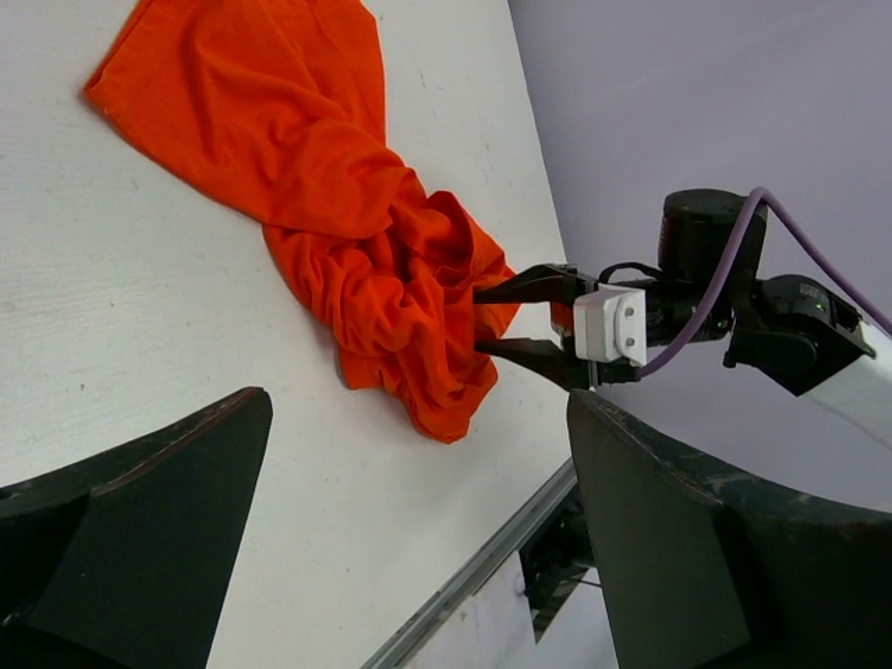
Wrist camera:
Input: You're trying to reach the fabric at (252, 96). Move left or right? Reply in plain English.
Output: In this image, the fabric sits on the gripper's left.
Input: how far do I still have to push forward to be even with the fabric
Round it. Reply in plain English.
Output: Along the gripper's pointing direction, the fabric lies ahead of the fingertips by 28 centimeters.
